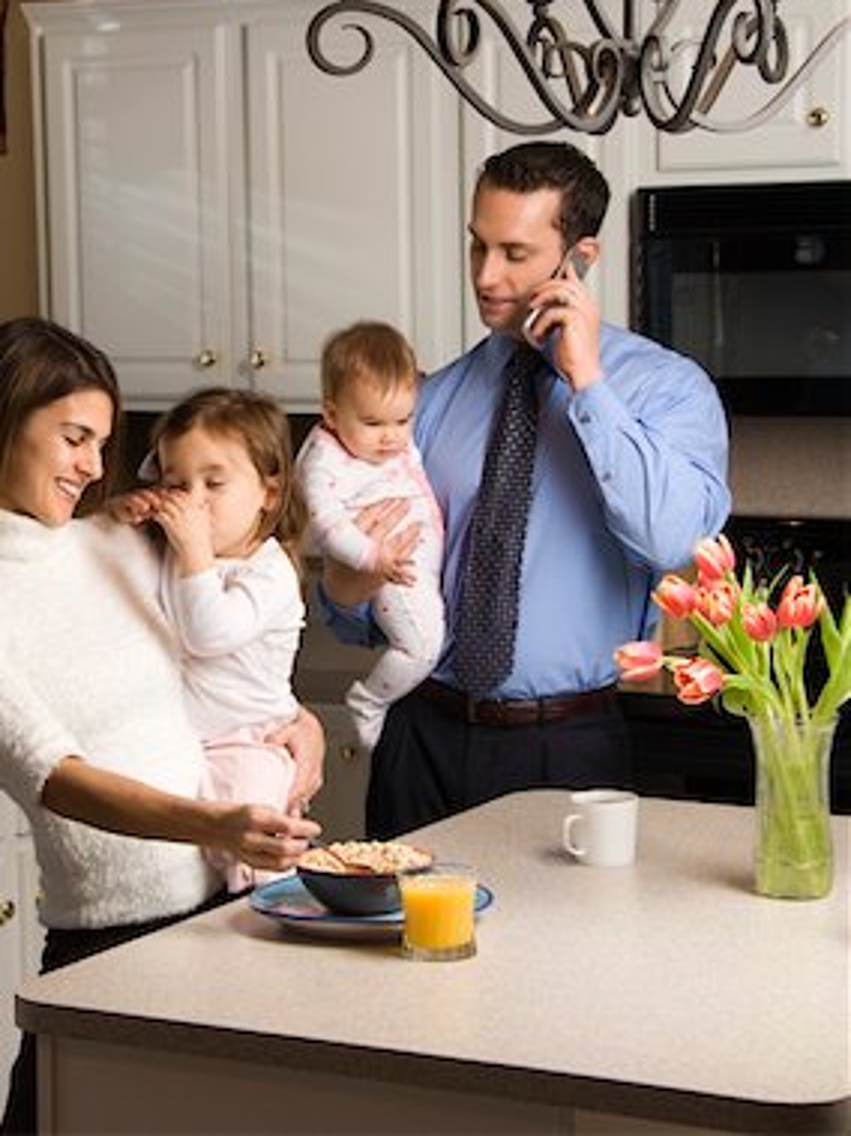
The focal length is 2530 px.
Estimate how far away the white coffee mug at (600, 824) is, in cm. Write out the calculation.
Edges: (600, 790), (600, 867)
True span: about 9.1 cm
Span in pixels = 867 - 790 = 77 px
Depth = focal length * true span / span in pixels = 2530 * 9.1 / 77 = 299.0 cm
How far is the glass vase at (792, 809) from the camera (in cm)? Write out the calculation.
Edges: (793, 722), (793, 901)
True span: about 20.0 cm
Span in pixels = 901 - 722 = 179 px
Depth = focal length * true span / span in pixels = 2530 * 20.0 / 179 = 282.7 cm
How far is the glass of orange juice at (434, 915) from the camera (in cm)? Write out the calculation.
Edges: (438, 871), (438, 960)
True span: about 8.9 cm
Span in pixels = 960 - 871 = 89 px
Depth = focal length * true span / span in pixels = 2530 * 8.9 / 89 = 253.0 cm
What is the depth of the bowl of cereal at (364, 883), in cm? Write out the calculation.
Edges: (298, 868), (430, 868)
True span: about 13.7 cm
Span in pixels = 430 - 298 = 132 px
Depth = focal length * true span / span in pixels = 2530 * 13.7 / 132 = 262.6 cm
